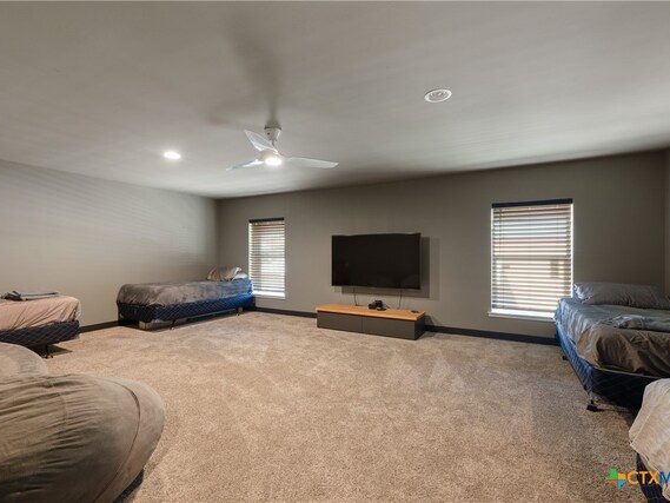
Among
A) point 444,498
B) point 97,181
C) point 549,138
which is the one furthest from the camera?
point 97,181

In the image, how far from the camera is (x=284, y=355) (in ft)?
12.5

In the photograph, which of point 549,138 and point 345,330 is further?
point 345,330

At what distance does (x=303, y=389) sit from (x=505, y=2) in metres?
2.97

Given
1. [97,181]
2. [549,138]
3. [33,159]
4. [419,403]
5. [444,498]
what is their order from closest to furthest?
[444,498] → [419,403] → [549,138] → [33,159] → [97,181]

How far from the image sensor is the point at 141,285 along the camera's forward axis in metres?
5.16

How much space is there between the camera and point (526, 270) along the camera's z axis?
4.47m

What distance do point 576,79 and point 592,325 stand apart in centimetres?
175

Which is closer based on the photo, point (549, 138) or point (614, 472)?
point (614, 472)

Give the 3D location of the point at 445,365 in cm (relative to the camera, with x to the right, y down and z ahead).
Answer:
(120, 124, 348)

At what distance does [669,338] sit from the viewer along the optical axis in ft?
6.90

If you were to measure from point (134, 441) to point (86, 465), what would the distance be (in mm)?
241

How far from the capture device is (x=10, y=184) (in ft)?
13.6

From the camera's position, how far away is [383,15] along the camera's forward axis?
160cm

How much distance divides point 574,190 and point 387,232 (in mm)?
2544

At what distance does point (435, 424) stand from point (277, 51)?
267cm

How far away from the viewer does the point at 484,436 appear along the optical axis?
2146 millimetres

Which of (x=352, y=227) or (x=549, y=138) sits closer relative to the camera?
(x=549, y=138)

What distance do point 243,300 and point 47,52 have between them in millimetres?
5096

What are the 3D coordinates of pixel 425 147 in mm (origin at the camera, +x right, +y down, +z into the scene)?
(1020, -1169, 3626)

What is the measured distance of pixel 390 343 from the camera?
4.35 metres

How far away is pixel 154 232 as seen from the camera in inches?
233

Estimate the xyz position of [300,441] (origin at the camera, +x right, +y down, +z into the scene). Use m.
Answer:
(-0.22, 1.23, 2.07)
